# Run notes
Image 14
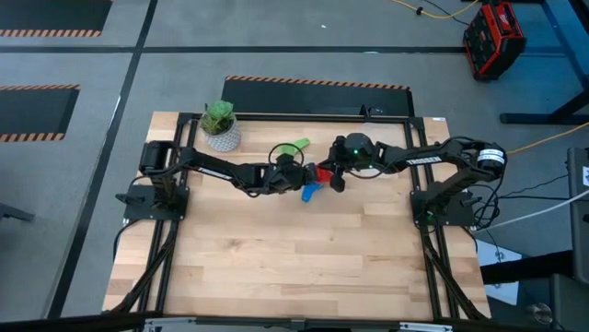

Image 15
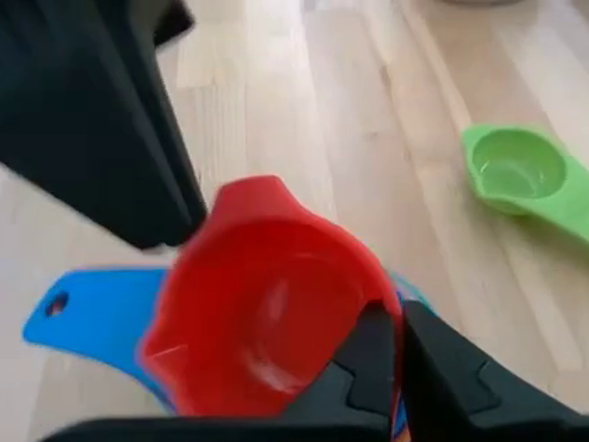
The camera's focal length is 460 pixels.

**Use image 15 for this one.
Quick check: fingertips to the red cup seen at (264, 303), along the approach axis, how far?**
0.019 metres

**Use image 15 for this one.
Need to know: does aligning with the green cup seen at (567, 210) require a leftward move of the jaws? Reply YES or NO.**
NO

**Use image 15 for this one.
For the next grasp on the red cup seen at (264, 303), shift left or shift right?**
Left

